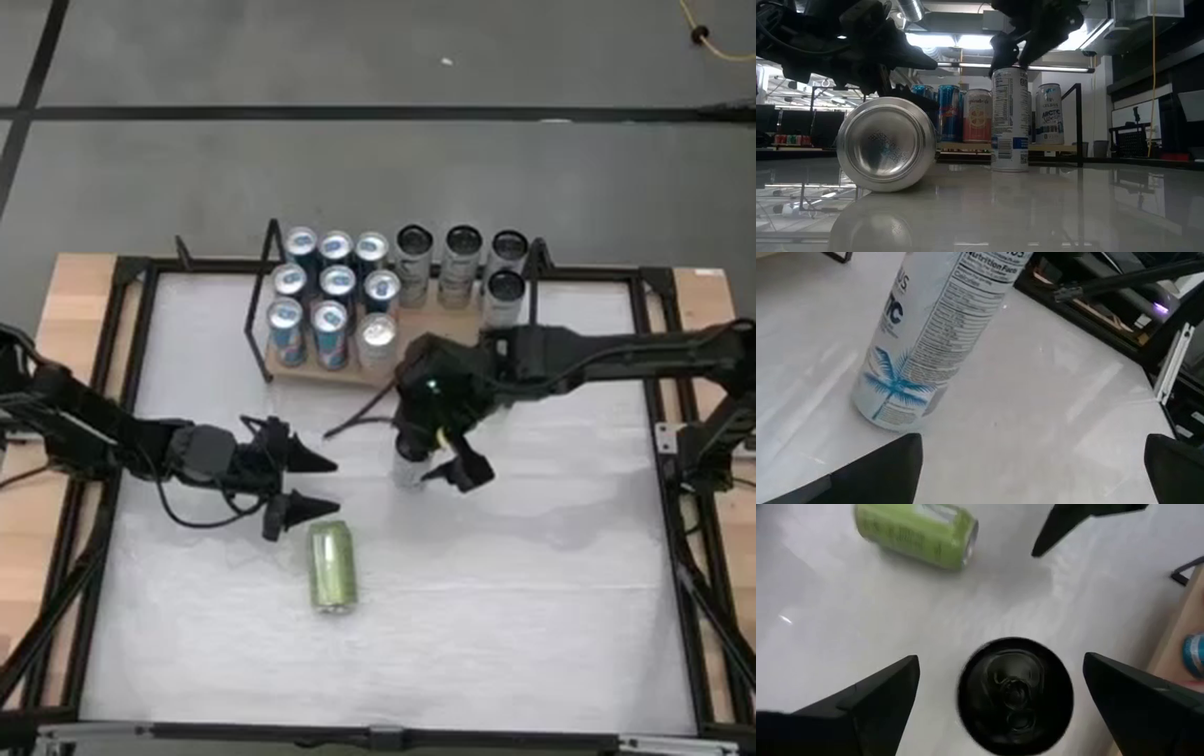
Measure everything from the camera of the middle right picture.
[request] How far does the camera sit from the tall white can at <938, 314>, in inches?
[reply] It's about 6.6 in away.
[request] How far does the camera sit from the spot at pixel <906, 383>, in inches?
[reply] It's about 7.6 in away.
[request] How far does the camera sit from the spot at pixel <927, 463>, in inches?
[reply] It's about 8.8 in away.
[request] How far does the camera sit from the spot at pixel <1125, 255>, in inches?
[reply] It's about 39.2 in away.
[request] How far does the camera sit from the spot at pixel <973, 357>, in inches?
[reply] It's about 13.8 in away.
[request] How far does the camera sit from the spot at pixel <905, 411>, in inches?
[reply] It's about 8.3 in away.
